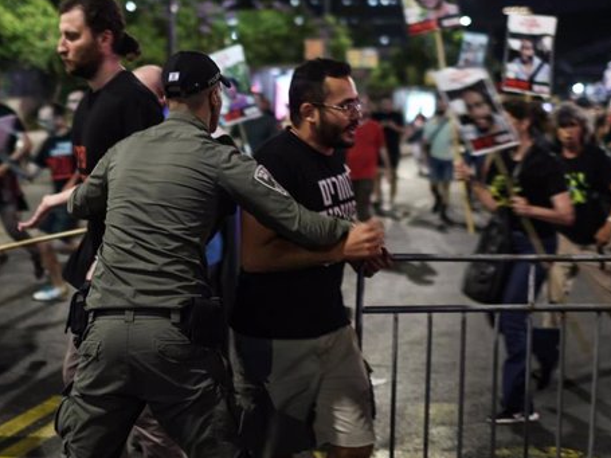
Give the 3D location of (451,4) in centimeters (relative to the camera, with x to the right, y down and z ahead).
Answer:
(108, -165, 811)

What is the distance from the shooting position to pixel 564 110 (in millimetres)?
8149

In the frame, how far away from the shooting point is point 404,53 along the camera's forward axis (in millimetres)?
77186

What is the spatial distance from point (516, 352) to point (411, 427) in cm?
73

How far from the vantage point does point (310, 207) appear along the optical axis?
3.95 m

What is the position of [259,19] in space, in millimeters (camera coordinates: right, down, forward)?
(-1990, -9125, 47823)

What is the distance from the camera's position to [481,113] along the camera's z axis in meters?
6.63

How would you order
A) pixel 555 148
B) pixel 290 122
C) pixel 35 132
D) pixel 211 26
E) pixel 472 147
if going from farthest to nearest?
pixel 211 26
pixel 35 132
pixel 555 148
pixel 472 147
pixel 290 122

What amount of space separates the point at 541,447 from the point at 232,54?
23.8ft

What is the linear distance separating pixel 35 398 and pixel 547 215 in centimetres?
326

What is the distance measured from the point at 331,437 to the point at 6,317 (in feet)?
18.3

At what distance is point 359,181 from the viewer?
527 inches

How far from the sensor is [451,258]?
4450 millimetres

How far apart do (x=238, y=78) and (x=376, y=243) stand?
874 centimetres

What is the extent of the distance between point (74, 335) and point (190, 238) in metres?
0.66

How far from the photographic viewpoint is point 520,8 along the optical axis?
14.7 meters

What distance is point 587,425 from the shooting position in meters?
6.35

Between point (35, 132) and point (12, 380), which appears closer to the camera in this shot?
point (12, 380)

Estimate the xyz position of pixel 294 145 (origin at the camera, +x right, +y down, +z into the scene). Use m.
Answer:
(-0.04, -0.30, 4.01)

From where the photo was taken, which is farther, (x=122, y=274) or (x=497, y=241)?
(x=497, y=241)

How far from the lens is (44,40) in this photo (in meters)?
22.1

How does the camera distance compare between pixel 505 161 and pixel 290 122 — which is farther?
pixel 505 161

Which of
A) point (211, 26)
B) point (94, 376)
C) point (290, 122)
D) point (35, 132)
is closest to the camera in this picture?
point (94, 376)
